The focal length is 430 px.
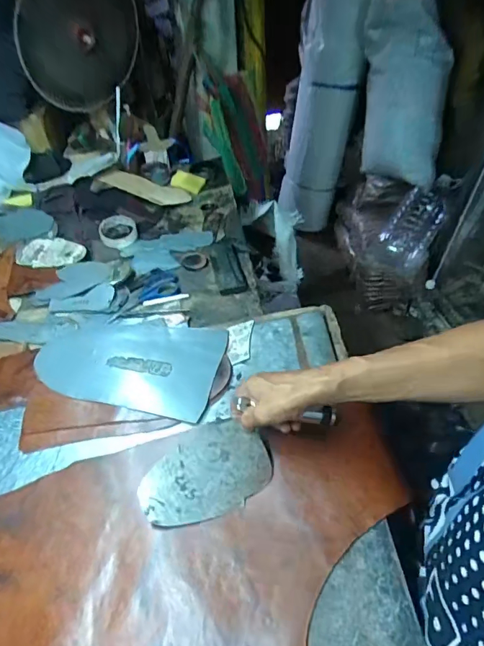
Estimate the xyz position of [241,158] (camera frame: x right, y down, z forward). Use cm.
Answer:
(-0.1, -45.7, 120.8)

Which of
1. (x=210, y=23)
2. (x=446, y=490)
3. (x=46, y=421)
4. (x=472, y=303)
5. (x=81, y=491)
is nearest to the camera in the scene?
(x=446, y=490)

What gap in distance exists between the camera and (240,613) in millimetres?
446

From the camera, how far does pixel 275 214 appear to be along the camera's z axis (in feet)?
4.224

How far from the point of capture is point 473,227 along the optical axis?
1.700m

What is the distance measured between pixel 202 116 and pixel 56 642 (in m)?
1.113

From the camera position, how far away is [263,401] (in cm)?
48.2

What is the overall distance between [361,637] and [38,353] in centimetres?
64.1

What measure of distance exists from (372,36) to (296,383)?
1.683 m

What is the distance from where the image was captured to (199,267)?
2.933ft

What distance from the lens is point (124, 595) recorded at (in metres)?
0.471

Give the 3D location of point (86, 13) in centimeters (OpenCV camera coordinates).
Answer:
(-36.9, -73.5, 102.9)

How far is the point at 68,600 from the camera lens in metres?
0.471

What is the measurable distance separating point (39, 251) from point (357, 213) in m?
1.583

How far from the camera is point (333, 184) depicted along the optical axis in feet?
6.798

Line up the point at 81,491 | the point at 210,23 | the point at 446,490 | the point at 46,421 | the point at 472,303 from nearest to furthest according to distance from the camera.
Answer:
the point at 446,490 → the point at 81,491 → the point at 46,421 → the point at 210,23 → the point at 472,303

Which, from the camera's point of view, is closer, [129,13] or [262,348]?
[262,348]

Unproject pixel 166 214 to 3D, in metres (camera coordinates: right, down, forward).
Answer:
(-0.189, -0.270, 1.080)

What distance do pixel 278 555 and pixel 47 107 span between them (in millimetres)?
1223

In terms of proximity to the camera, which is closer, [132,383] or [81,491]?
[81,491]

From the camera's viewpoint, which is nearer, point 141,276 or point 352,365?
point 352,365

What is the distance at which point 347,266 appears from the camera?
1985 mm

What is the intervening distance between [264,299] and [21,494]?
709mm
